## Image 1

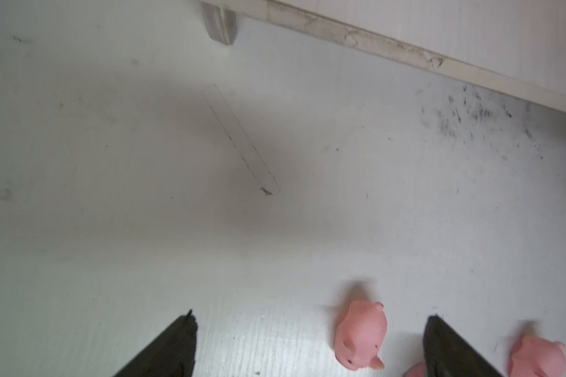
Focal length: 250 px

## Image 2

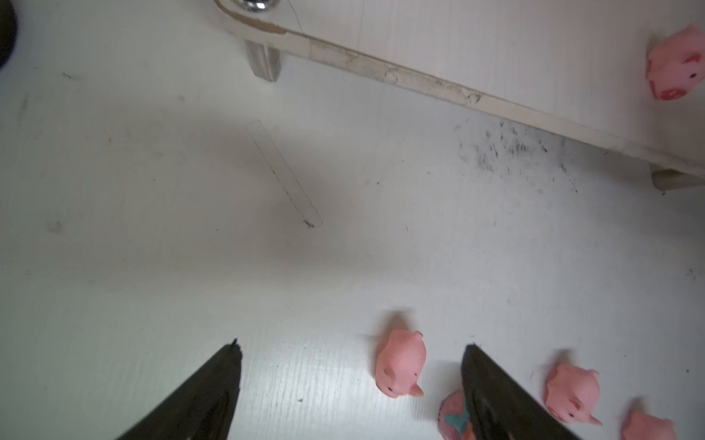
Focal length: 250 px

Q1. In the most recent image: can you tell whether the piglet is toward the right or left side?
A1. Right.

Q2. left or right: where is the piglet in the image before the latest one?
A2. Right.

